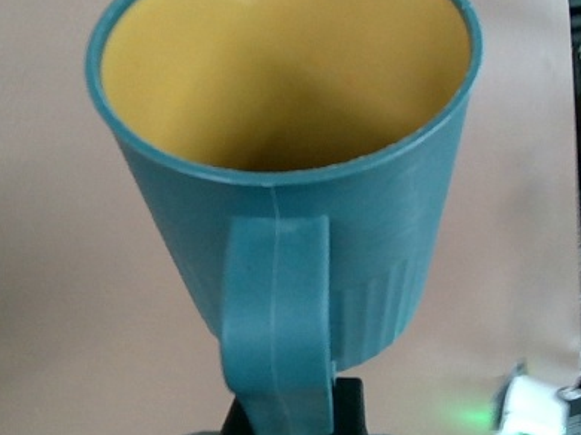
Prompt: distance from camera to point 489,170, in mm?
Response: Roughly 1030 millimetres from the viewpoint.

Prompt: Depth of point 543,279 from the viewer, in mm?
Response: 1324 millimetres from the camera.

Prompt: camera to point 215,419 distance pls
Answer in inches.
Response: Looks like 20.0 inches.

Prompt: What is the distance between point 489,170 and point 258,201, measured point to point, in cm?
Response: They're about 100.5 centimetres apart.

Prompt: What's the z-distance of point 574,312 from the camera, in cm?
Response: Depth: 157.4 centimetres.

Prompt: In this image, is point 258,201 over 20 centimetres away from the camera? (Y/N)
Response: N

